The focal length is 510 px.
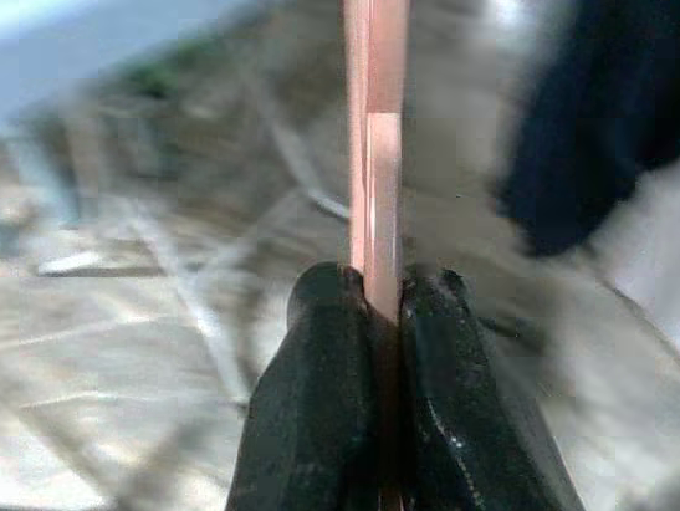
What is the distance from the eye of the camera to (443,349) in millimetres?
66

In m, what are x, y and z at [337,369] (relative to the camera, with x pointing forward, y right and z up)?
(0.064, 0.000, -0.014)

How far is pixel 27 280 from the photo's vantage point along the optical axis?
1046 millimetres

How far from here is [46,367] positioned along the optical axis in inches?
36.13

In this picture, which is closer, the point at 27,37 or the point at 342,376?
the point at 342,376

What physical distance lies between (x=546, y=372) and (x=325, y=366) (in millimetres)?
933

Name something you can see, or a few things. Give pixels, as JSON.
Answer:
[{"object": "thin pink hanger", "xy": [374, 146]}]

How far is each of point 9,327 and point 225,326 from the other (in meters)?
0.418

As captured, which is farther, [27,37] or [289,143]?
[289,143]

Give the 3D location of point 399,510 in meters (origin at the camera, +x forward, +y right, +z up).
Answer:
(0.072, 0.009, -0.036)

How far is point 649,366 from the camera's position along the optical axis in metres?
0.908

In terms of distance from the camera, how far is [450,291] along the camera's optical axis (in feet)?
0.259

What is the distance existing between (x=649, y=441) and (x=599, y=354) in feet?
0.522

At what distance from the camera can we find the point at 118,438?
0.839 m

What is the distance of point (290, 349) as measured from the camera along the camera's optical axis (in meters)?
0.069

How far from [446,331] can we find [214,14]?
30.6 centimetres

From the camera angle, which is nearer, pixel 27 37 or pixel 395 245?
pixel 395 245

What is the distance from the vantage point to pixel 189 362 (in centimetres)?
92.1
